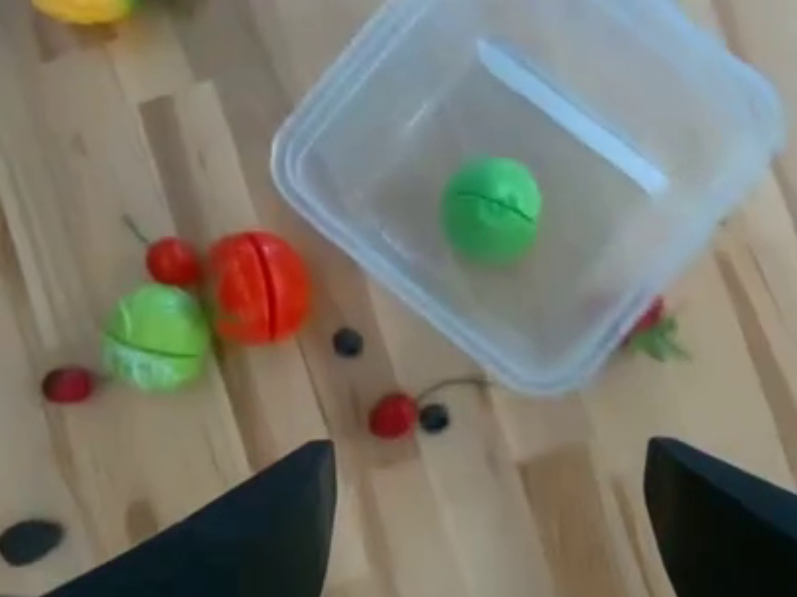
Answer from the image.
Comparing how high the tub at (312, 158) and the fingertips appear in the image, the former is higher.
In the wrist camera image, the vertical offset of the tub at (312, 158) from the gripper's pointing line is 1.4 inches up.
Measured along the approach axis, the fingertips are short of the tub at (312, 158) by 10.3 inches.
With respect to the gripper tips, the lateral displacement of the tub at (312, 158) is 3.1 inches to the left.
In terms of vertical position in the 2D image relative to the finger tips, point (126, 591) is further down.
